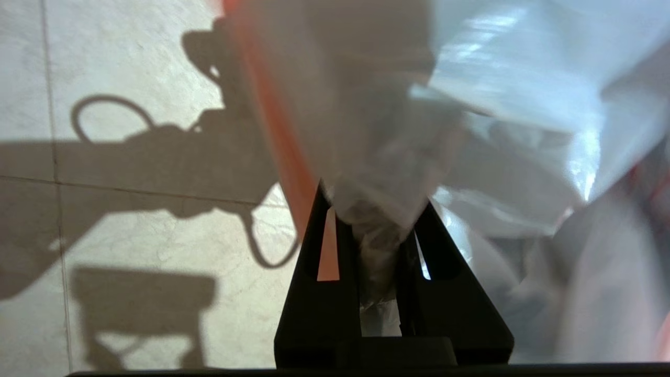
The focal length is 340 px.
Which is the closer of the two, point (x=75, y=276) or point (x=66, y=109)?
point (x=66, y=109)
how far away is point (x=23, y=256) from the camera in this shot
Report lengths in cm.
35 cm
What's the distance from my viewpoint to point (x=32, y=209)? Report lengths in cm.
34 cm
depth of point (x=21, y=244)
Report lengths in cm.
35 cm
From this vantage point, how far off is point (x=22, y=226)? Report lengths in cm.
34 cm
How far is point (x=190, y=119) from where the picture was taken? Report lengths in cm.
33 cm
